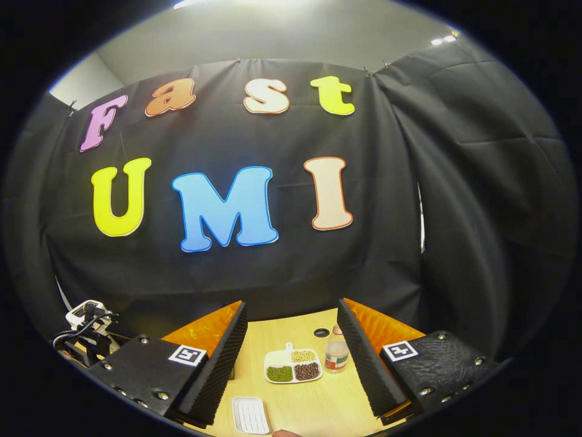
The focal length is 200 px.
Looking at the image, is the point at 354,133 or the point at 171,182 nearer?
the point at 171,182

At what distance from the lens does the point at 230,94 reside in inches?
23.87

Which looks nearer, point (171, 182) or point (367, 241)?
point (171, 182)

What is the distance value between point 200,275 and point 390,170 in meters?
0.889

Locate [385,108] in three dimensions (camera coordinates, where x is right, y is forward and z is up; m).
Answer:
(0.470, 0.737, 0.623)

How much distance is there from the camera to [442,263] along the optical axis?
594 mm

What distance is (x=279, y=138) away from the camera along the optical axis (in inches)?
26.51

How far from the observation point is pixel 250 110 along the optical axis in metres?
0.637

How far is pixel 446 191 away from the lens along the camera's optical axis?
0.573 meters

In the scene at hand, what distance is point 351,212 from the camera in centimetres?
74.2

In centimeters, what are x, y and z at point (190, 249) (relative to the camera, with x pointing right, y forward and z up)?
(-34.6, 59.6, -12.0)

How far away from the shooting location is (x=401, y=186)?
73.3 cm

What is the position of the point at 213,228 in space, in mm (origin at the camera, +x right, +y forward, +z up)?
(-262, 618, -38)

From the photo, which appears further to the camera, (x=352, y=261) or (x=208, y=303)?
(x=352, y=261)

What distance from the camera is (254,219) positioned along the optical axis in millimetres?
654

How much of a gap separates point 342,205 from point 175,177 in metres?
0.627

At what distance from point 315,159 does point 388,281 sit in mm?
662

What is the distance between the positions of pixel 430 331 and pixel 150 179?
1.387m

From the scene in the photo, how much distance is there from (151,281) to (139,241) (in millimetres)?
175

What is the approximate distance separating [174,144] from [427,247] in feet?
3.660

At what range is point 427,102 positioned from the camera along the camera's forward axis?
54.6 cm
